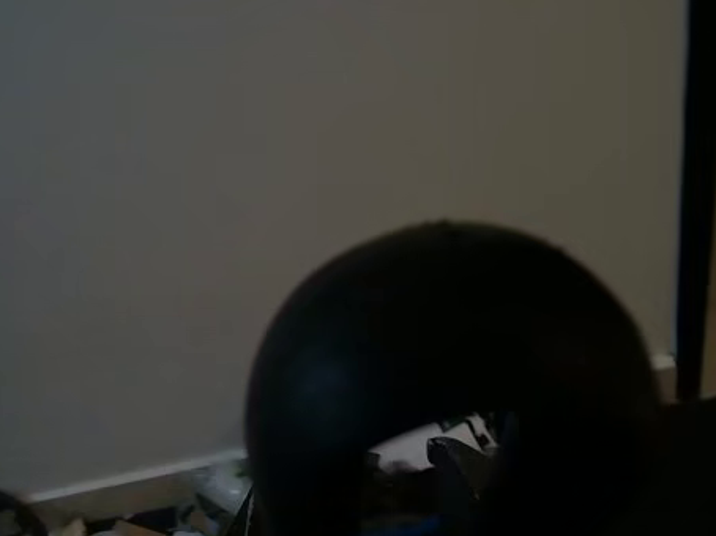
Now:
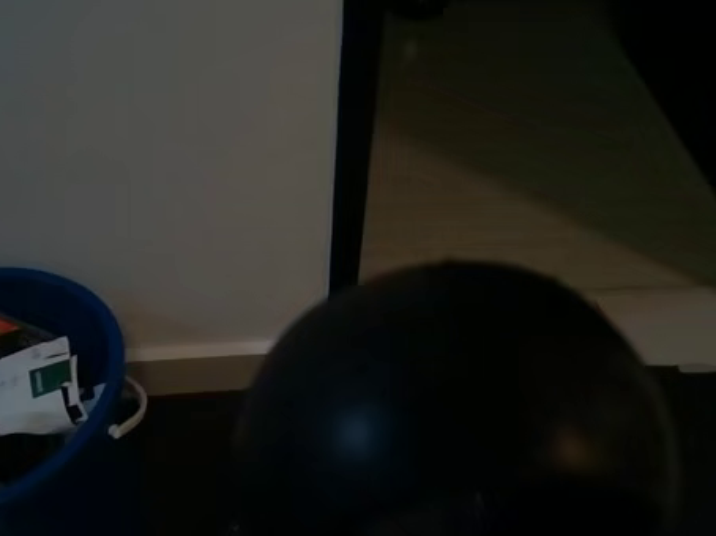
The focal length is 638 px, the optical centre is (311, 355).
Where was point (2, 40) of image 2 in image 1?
[387, 143]
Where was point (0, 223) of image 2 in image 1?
hidden
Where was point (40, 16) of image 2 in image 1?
[416, 116]
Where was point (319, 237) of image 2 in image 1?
[661, 247]
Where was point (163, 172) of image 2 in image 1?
[512, 219]
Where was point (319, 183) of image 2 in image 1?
[659, 194]
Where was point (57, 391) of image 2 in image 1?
[461, 422]
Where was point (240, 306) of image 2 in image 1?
hidden
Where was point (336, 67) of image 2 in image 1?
[673, 81]
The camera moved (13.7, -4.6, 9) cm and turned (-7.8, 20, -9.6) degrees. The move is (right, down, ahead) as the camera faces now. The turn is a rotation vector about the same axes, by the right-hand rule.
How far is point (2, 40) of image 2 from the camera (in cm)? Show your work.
In image 1: (387, 143)
Lens distortion: small
With the camera's turn undone = (387, 143) rotated by (7.8, -20, 9.6) degrees = (205, 36)
Disparity in x = 205 - 2 = 203 px
Pixels from centre = 205 - 311 = -106 px
Depth = (focal length · move right - pixels from centre · move ahead) / disparity = (638 · 13.7 - (-106) · 9) / 203 = (8740.6 - (-954)) / 203 = 9694.6 / 203 = 47.8 cm
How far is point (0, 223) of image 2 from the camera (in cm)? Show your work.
In image 1: hidden, so can't triangulate
Depth by eye ≈ 60.0 cm
